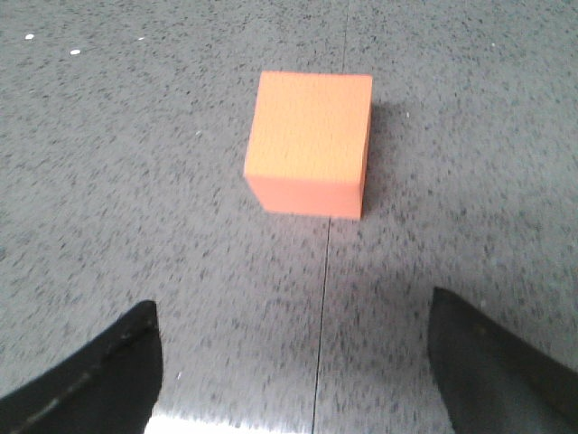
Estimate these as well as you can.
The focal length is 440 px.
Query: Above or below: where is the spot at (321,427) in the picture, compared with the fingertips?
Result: below
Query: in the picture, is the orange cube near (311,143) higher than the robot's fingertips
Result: yes
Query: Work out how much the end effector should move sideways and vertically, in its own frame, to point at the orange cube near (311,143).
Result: right 0.9 cm, up 2.1 cm
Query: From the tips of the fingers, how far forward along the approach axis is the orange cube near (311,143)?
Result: 12.6 cm
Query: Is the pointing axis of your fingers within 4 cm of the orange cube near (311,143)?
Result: yes
